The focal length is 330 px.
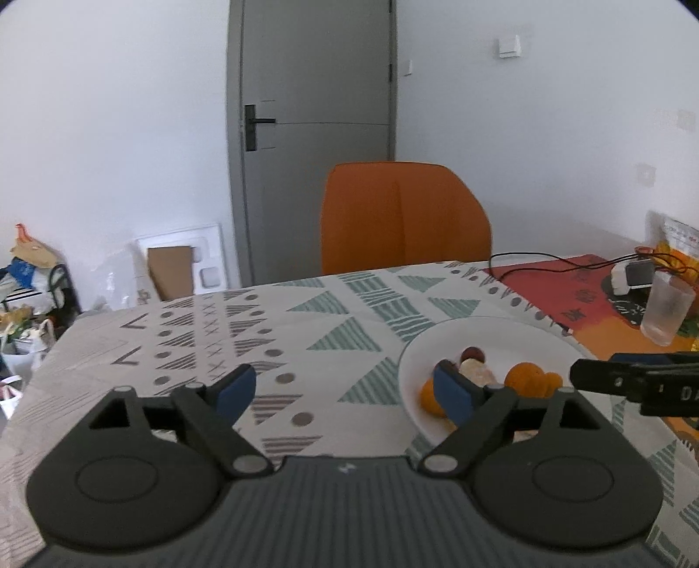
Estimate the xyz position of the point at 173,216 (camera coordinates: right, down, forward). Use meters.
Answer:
(-0.853, -0.371, 1.403)

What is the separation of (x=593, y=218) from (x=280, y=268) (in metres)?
1.449

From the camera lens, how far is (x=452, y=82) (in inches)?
42.97

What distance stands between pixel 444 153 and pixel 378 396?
1.271 m

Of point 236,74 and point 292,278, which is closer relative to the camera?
point 236,74

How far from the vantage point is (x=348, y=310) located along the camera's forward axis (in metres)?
0.410

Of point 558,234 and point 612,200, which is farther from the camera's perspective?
point 558,234

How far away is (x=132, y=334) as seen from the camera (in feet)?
1.156

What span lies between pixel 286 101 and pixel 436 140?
0.732 meters

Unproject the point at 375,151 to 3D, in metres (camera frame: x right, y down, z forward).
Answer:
(0.149, -0.750, 1.622)

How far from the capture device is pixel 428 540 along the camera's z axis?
0.039 metres

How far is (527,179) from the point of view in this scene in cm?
88.9

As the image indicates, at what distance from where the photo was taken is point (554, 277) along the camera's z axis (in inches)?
21.13

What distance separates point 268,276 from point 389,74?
1289mm

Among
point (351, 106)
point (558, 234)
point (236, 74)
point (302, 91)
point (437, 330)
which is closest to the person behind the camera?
point (437, 330)

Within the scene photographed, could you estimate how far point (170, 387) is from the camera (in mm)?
274

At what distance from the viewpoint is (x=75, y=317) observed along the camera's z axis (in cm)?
128.9

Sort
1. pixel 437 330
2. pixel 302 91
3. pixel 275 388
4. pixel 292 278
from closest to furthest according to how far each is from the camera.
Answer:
pixel 275 388
pixel 437 330
pixel 302 91
pixel 292 278

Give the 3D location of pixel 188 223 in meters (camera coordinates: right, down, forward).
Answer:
(-0.781, -0.339, 1.447)

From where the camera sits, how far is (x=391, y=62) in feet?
4.655

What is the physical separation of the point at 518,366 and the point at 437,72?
1.387m

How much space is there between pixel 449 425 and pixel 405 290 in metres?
0.256

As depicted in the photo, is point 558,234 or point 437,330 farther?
point 558,234
